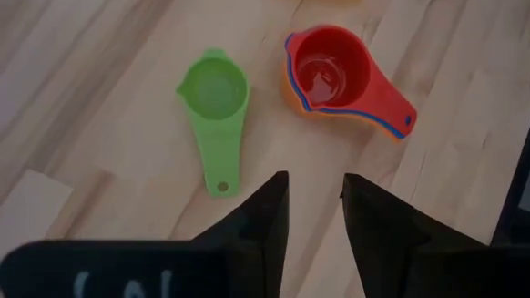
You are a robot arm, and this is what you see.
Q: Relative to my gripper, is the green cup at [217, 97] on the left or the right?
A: left
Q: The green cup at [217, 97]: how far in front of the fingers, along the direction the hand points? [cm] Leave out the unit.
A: 17.8
